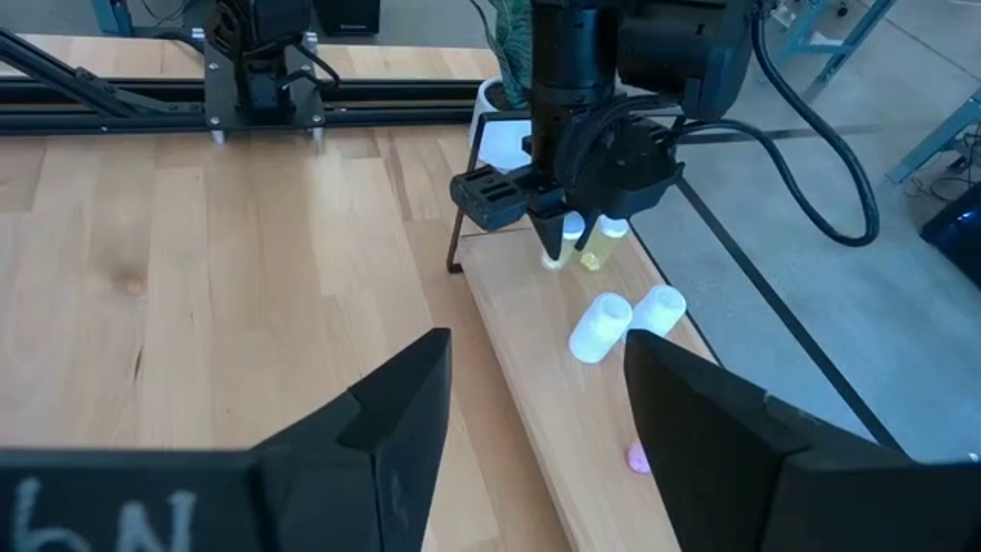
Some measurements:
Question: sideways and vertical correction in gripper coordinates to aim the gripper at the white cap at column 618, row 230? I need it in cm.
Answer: right: 10.5 cm, down: 6.8 cm

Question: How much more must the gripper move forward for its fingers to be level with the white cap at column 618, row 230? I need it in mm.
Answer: about 337 mm

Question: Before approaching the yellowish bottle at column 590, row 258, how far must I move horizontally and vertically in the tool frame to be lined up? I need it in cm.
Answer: right: 8.8 cm, down: 10.3 cm

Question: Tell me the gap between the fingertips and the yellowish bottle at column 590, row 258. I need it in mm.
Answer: about 387 mm

